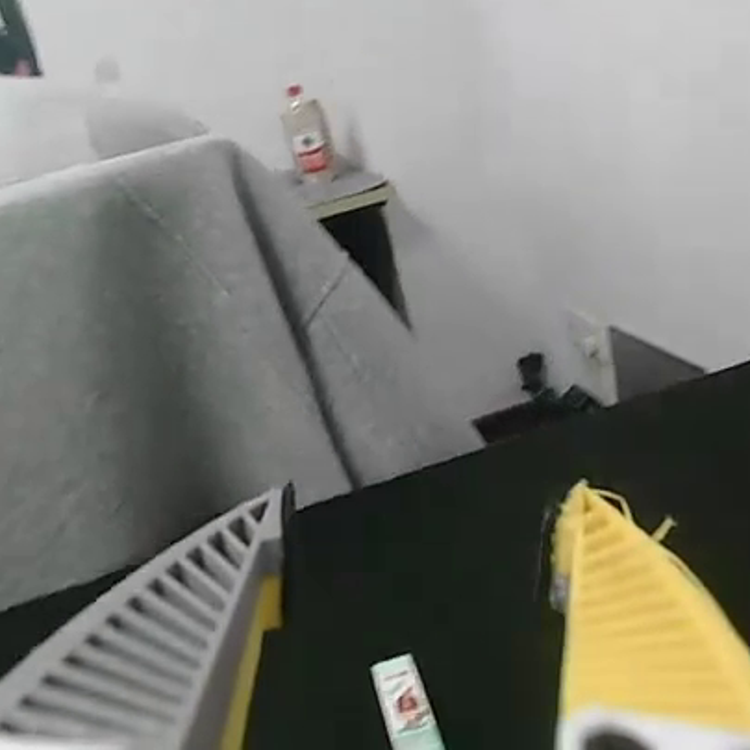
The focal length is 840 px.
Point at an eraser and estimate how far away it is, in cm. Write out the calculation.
Position in the image: (404, 704)
Opposite edges: (382, 715), (428, 700)
Apparent size = sqrt((428 - 382)^2 + (715 - 700)^2) = 48 px
Physical size: about 1.9 cm
Depth = focal length * physical size / apparent size = 840 * 1.9 / 48 = 33.2 cm
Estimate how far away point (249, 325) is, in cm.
55.4
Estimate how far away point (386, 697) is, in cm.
35.1
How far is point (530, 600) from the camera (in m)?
0.387
